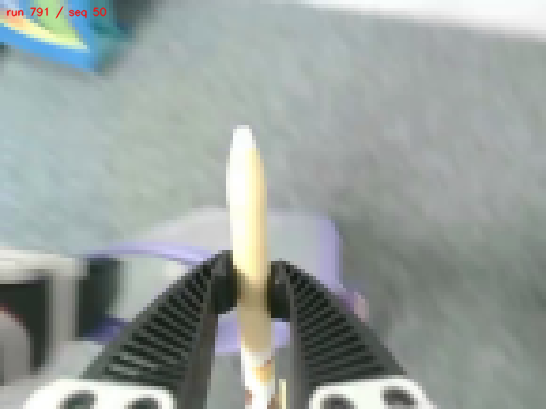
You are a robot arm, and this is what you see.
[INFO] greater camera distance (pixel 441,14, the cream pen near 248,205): pixel 441,14
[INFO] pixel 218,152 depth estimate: 433 millimeters
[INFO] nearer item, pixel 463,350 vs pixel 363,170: pixel 463,350
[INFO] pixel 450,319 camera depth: 308 millimeters
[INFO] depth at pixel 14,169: 500 millimeters
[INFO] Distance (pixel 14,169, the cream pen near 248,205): 511 millimeters
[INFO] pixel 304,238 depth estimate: 366 millimeters
